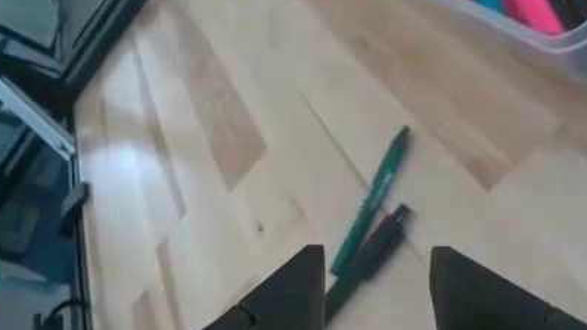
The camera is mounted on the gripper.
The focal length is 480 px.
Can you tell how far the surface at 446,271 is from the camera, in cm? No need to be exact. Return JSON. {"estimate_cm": 9}
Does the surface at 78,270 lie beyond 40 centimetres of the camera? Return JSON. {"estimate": true}
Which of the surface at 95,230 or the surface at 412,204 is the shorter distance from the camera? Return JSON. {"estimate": "surface at 412,204"}
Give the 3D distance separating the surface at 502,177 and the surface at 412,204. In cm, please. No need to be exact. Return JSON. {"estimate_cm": 5}
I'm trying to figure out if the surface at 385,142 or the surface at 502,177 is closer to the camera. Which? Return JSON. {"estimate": "surface at 502,177"}
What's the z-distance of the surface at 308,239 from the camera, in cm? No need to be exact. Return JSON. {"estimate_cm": 28}
